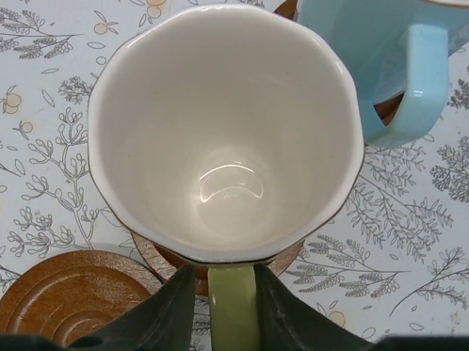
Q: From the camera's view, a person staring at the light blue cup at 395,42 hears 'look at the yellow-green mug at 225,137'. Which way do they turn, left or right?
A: Left
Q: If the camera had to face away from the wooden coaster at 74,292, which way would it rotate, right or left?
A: Right
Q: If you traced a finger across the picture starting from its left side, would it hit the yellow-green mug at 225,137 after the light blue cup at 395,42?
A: No
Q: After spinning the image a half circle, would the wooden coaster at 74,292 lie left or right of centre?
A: Right
